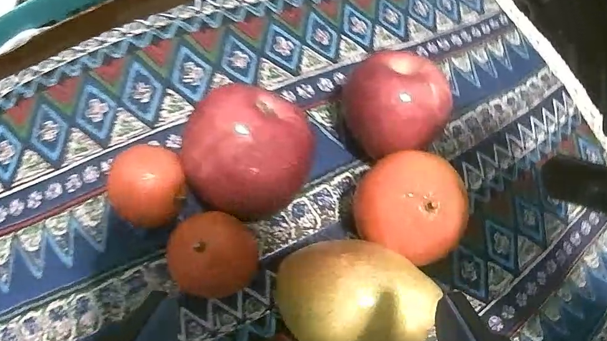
Input: In the camera's frame, what displacement brings the large red apple at (248, 152) to where the big orange at (412, 206) is? Give left/right, up/down and forward/back.
[A] 8cm to the right, then 3cm up, then 2cm forward
[B] 8cm to the left, then 3cm up, then 2cm forward
[C] 8cm to the right, then 3cm down, then 2cm forward
[D] 8cm to the left, then 3cm down, then 2cm forward
Output: [C] 8cm to the right, then 3cm down, then 2cm forward
Input: Estimate the width of the large red apple: is it above 20cm?
[A] No
[B] Yes
Output: [A] No
Input: camera frame: the location of the large red apple at (248, 152) relative to the yellow pear at (356, 302), as left/right, up/down, forward/back distances?
[A] 5cm to the right, then 6cm up, then 2cm forward
[B] 5cm to the right, then 6cm down, then 2cm forward
[C] 5cm to the left, then 6cm down, then 2cm forward
[D] 5cm to the left, then 6cm up, then 2cm forward
Output: [D] 5cm to the left, then 6cm up, then 2cm forward
